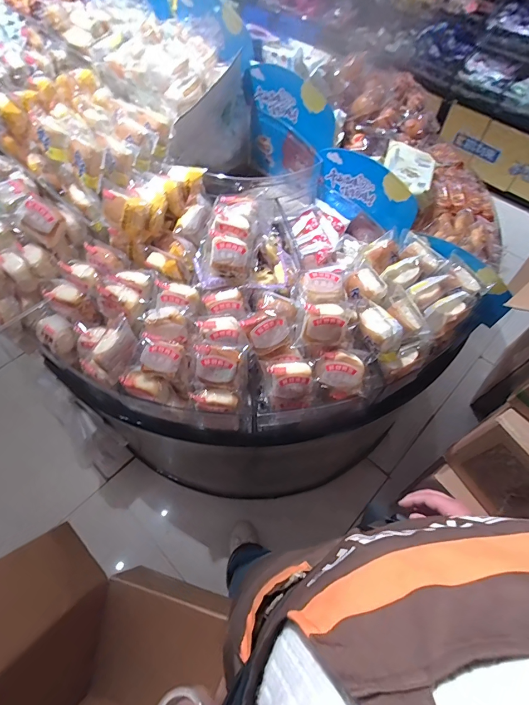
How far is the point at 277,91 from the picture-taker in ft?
2.77

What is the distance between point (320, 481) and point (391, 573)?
121.0 centimetres

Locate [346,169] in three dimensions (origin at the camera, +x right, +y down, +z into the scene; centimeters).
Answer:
(18.9, -42.6, 85.2)

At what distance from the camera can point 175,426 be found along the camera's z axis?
2.826 ft

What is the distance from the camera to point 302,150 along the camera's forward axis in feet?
2.95

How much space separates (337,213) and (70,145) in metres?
0.61

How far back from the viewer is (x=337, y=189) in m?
0.90

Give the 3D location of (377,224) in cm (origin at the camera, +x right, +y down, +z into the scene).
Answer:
(27.3, -31.0, 88.9)

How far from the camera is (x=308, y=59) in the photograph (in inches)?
31.80

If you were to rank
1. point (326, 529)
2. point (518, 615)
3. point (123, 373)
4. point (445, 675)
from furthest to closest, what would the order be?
point (326, 529) → point (123, 373) → point (518, 615) → point (445, 675)

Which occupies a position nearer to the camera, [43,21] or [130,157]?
[130,157]

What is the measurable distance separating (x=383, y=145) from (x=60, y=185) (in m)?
0.80

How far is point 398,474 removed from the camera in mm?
1721

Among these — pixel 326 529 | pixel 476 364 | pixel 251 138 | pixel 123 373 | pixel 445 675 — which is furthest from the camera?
pixel 476 364

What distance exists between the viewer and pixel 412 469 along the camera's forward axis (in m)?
1.72

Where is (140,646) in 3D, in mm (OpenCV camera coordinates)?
(-275, 651, 814)

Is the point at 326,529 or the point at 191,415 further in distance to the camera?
the point at 326,529

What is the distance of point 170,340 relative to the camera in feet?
2.45

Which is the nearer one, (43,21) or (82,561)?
(82,561)

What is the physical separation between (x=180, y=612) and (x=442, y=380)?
1.43m

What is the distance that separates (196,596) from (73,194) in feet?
3.14

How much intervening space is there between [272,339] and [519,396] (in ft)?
1.67

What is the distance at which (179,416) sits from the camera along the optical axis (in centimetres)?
83.3
